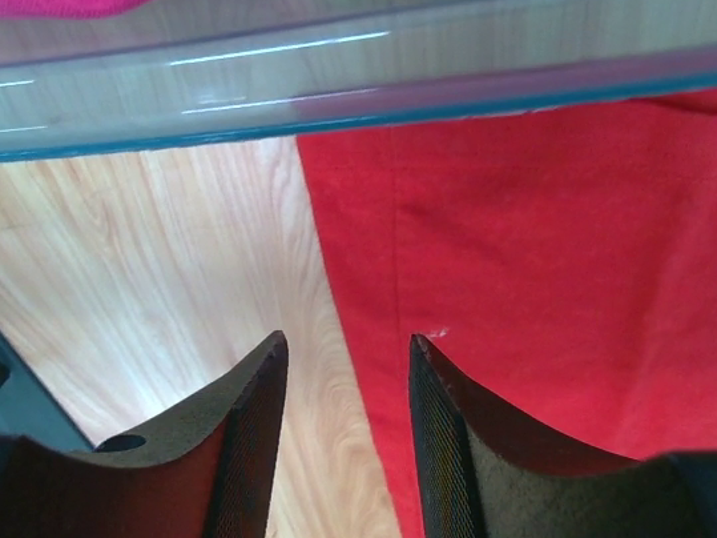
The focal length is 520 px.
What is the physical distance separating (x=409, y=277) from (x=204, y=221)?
0.256ft

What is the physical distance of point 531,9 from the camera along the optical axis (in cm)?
13.4

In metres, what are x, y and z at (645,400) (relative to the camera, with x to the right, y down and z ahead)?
(0.121, 0.055, 0.218)

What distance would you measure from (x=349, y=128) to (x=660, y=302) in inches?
4.96

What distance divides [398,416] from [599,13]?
0.182 meters

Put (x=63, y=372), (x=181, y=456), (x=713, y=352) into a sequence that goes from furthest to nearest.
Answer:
(x=63, y=372), (x=713, y=352), (x=181, y=456)

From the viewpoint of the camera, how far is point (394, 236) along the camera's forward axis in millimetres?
183

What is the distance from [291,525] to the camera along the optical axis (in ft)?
1.114

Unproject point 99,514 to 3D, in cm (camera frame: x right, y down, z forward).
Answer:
(-2.3, 2.2, 4.4)

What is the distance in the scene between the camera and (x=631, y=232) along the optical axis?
0.549 feet

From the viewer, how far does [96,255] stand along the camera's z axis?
0.205 metres

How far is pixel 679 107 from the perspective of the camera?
14.4 centimetres

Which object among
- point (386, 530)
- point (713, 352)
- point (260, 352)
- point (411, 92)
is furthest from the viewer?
point (386, 530)

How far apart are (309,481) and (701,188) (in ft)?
0.802

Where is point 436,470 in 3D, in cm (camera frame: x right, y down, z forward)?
(1.5, 4.0, 10.1)

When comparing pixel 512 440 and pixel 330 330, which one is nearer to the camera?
pixel 512 440

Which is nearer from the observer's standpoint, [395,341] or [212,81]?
[212,81]

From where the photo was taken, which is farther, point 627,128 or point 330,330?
point 330,330

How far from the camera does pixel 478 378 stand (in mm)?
225

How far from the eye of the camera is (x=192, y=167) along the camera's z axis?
17.5 centimetres

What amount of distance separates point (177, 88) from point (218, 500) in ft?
0.416

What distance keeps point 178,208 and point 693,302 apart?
186 mm

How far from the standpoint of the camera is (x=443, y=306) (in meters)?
0.201
